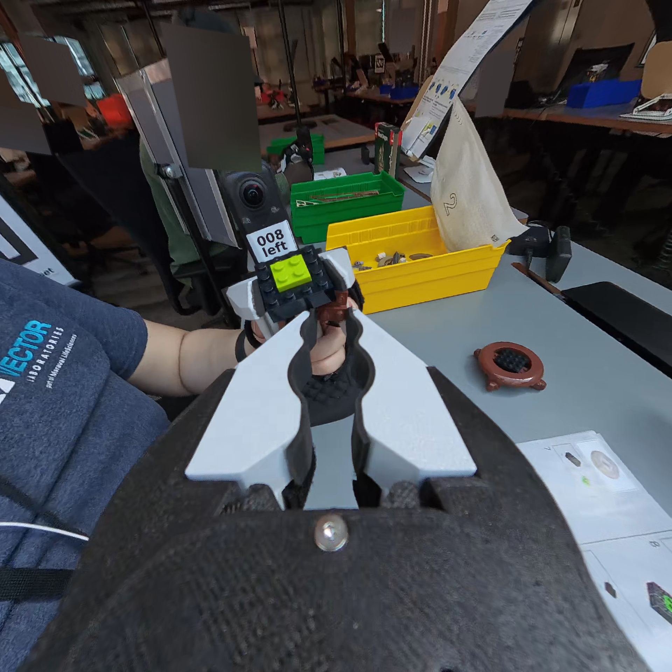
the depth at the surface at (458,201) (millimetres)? 515 millimetres
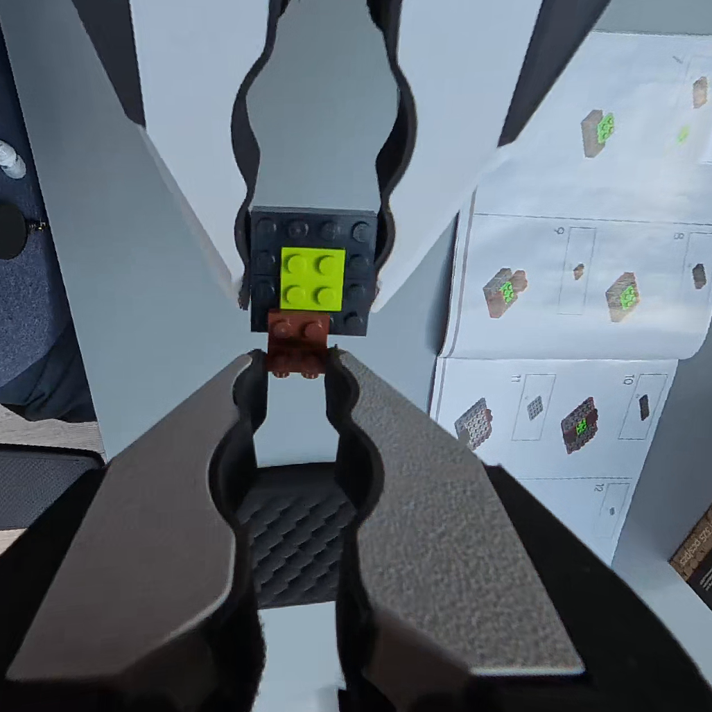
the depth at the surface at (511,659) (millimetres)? 64 millimetres
